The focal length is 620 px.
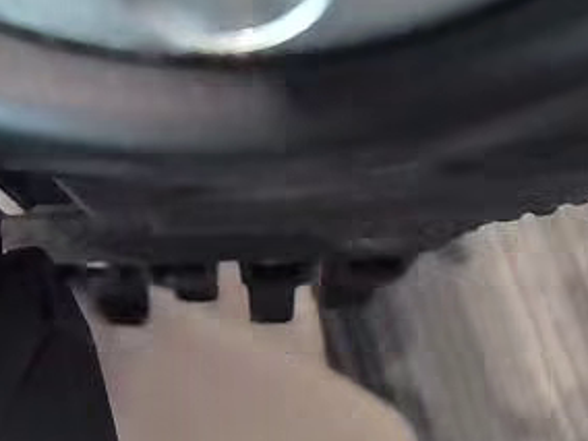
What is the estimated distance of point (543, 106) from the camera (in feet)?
0.202

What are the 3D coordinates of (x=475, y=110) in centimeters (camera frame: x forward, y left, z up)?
(6.0, -1.5, 0.9)

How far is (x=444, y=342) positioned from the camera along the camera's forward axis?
61.0 centimetres

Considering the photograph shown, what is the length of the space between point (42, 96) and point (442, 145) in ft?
0.115

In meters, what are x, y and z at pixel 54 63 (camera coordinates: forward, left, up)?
(0.050, 0.019, 0.013)

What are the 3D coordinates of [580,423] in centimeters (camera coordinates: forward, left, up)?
(58.1, -24.5, -17.9)

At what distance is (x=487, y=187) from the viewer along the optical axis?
7.2 centimetres

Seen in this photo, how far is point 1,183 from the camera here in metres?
0.062

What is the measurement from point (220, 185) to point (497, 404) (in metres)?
0.593

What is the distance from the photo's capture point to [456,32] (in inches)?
2.26

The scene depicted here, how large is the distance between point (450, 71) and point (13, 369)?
46 mm

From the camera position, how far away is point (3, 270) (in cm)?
6.1

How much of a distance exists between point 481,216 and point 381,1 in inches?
1.33

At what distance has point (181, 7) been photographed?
50 millimetres

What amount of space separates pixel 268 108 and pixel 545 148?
0.028 metres

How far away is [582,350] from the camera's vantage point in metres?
0.587

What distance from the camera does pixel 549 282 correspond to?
59.8 centimetres
